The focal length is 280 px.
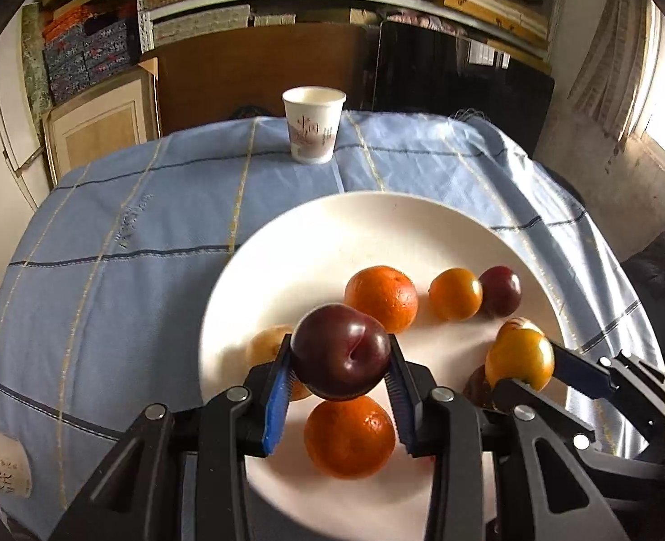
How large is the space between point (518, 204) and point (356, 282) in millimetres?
282

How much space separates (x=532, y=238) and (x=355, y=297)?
25.6 cm

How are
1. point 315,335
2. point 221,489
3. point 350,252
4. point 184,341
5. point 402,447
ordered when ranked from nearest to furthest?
1. point 221,489
2. point 315,335
3. point 402,447
4. point 184,341
5. point 350,252

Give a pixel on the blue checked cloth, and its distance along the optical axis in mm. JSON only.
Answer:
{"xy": [117, 247], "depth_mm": 225}

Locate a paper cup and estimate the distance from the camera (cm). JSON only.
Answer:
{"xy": [314, 125], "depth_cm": 28.0}

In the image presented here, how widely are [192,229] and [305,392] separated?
0.20 metres

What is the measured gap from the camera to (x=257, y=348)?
0.453ft

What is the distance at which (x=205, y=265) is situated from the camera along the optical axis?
220mm

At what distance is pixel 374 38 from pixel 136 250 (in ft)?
3.54

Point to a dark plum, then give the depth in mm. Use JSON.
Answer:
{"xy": [341, 351], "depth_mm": 93}

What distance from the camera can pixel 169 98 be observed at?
81.0 centimetres

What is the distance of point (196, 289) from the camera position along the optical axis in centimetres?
20.4

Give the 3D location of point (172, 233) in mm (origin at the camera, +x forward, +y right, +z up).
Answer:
(241, -158, 36)

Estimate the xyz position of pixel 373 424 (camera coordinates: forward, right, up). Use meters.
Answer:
(0.112, 0.018, -0.070)

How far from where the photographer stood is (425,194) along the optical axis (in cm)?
30.1

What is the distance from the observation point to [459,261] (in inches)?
8.90

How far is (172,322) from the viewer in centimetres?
18.5

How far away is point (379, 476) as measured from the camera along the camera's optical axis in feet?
0.41

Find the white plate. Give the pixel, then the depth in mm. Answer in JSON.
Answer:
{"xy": [298, 243], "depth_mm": 210}

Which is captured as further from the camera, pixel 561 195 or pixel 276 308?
pixel 561 195

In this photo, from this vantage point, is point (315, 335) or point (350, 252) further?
point (350, 252)
